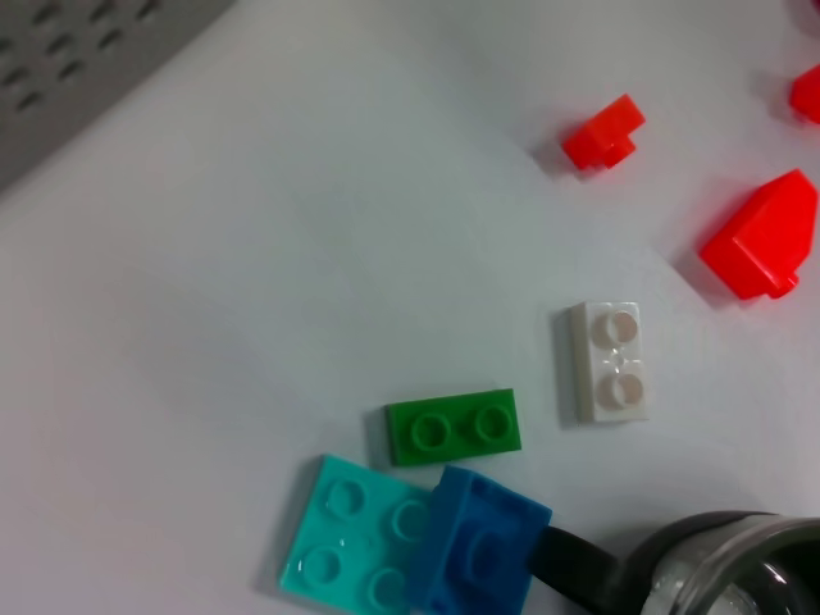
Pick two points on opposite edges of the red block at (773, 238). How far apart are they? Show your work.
Actual size: about 2.2 cm
Edge pixels: (741, 206), (800, 265)
Size in pixels = sqrt((800 - 741)^2 + (265 - 206)^2) = 83 px
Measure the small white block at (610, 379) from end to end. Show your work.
Actual size: about 3.1 cm
Edge pixels: (604, 302), (614, 421)
Size in pixels = sqrt((614 - 604)^2 + (421 - 302)^2) = 119 px
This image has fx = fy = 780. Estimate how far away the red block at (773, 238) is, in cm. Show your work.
Depth = focal length * actual size / size in pixels = 780 * 2.2 / 83 = 20.7 cm
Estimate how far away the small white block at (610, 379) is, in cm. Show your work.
Depth = focal length * actual size / size in pixels = 780 * 3.1 / 119 = 20.3 cm
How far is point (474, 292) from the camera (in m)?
0.21
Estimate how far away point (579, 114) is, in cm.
22.2
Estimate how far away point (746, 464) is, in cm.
21.3
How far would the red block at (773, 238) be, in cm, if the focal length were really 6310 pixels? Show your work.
Depth = focal length * actual size / size in pixels = 6310 * 2.2 / 83 = 167.3 cm
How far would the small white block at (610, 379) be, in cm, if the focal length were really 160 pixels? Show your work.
Depth = focal length * actual size / size in pixels = 160 * 3.1 / 119 = 4.2 cm
